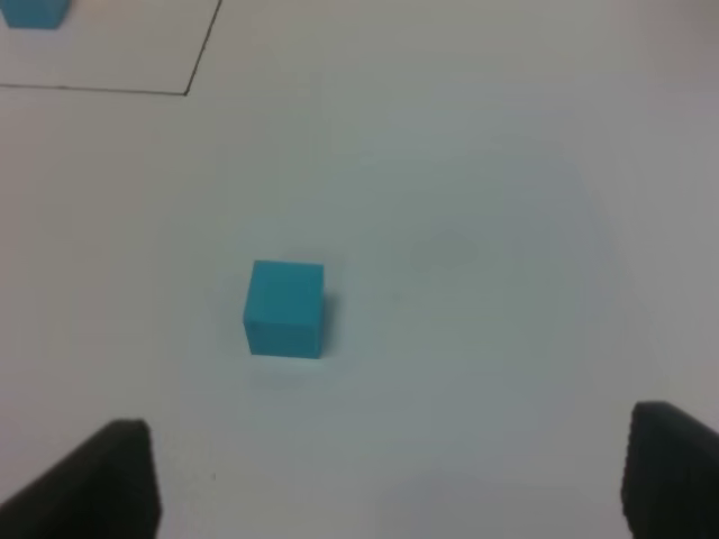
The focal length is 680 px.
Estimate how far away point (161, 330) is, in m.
0.40
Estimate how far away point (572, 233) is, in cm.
45.8
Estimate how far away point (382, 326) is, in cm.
40.8
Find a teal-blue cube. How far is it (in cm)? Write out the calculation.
Pixel: (283, 317)
Edges: (281, 355), (286, 262)
Size in the image = sqrt((286 - 281)^2 + (355 - 262)^2) = 93 px
Real size: about 5.3 cm
Depth = focal length * real size / size in the image = 680 * 5.3 / 93 = 38.8 cm
